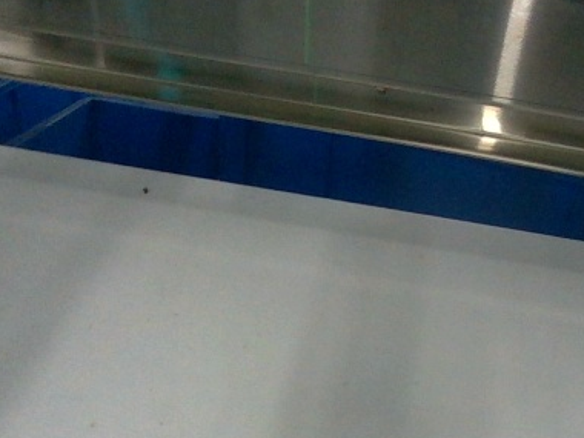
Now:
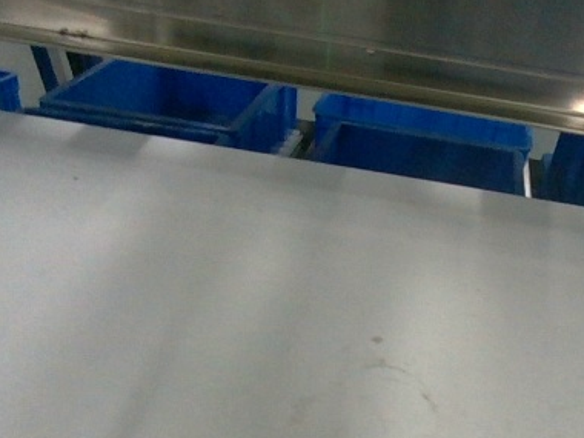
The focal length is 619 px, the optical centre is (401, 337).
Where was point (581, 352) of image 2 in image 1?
[294, 311]
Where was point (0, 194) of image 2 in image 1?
out of view
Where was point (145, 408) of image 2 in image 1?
out of view
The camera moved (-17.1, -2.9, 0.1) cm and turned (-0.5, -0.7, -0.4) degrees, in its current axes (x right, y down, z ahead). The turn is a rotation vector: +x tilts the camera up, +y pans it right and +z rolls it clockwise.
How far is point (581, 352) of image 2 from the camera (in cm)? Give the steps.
In image 1: (294, 311)
Lens distortion: small
With the camera's turn undone = (294, 311) rotated by (0.5, 0.7, 0.4) degrees = (302, 305)
Disparity in x = 302 - 581 = -279 px
Pixels from centre = 302 - 401 = -99 px
Depth = (focal length * move right - pixels from centre * move ahead) / disparity = (619 * (-17.1) - (-99) * 0.1) / (-279) = (-10584.9 - (-9.9)) / (-279) = -10575 / (-279) = 37.9 cm
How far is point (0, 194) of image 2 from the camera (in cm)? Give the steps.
In image 1: out of view, so can't triangulate
Estimated depth ≈ 42.3 cm
